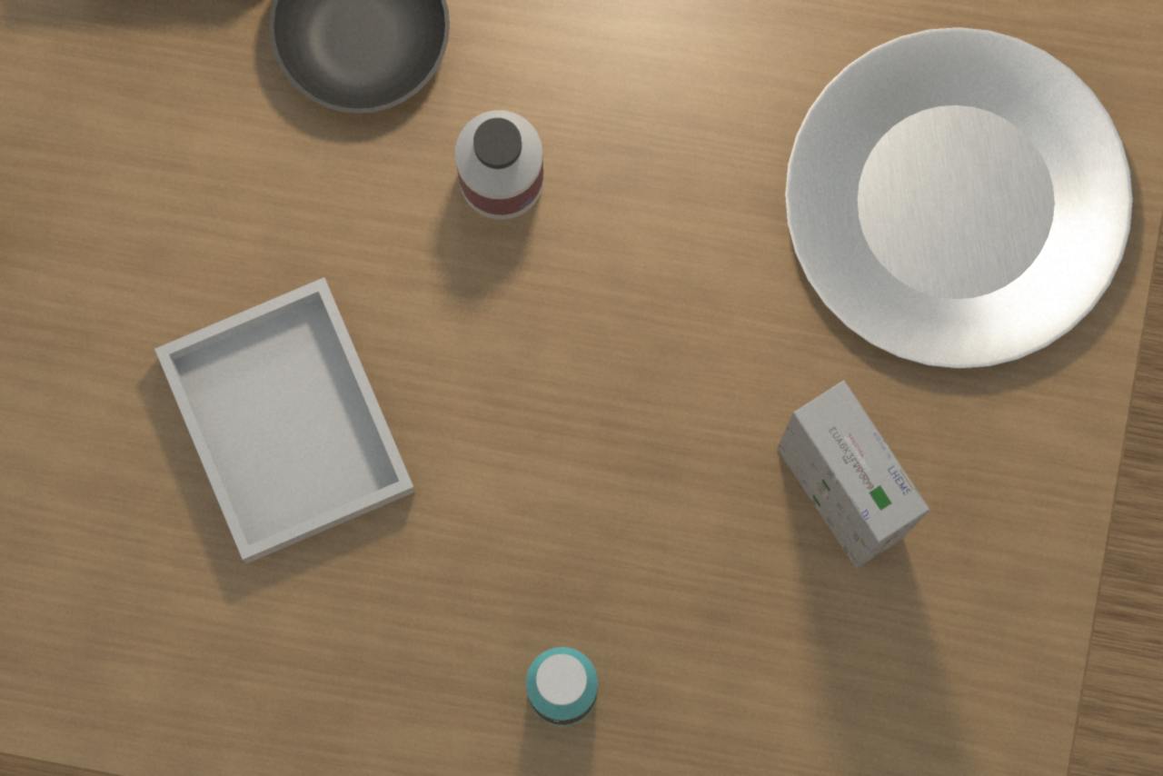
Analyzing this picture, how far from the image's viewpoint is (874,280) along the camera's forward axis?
2.214 metres

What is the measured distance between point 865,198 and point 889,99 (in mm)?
67

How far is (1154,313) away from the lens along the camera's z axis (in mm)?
2909

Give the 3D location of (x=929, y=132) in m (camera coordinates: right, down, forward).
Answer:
(0.227, -0.167, 2.232)

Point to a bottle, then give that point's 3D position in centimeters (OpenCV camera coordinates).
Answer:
(561, 686), at (-1.2, 17.8, 204.9)

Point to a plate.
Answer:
(959,197)

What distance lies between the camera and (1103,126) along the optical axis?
7.271 ft

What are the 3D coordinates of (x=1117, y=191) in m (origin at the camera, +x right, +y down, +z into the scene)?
(0.346, -0.127, 2.211)

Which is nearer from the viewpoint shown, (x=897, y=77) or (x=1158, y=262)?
(x=897, y=77)

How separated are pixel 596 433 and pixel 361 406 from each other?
0.501 ft

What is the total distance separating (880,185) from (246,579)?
48.2 centimetres

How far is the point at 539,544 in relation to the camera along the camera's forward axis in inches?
86.52

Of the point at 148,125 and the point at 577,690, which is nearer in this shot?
the point at 577,690

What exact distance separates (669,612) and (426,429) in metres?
0.196

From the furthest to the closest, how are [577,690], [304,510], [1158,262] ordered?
1. [1158,262]
2. [304,510]
3. [577,690]

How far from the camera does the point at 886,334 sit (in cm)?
219.8

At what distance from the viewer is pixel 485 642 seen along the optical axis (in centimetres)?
218.9

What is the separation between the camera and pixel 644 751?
2179mm

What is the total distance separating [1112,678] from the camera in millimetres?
2865
